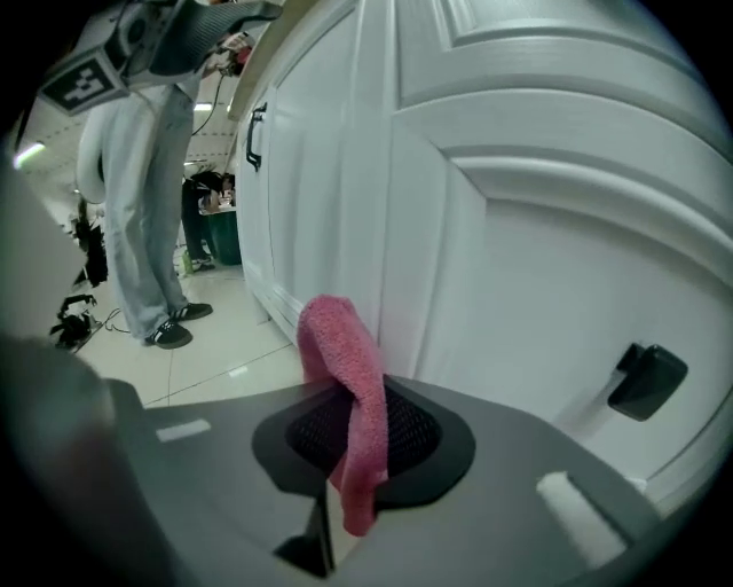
Input: Does the gap between the lens and the white cabinet panel @ (514, 228) exceed 10 centimetres? Format: JSON
Output: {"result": false}
Input: Between pixel (229, 367) and pixel (335, 281), which is at greater depth? Format: JSON
Output: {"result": "pixel (229, 367)"}
Input: So how far away from us is the cloth @ (367, 424) in this picture in centimetres? Format: JSON
Output: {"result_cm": 8.1}
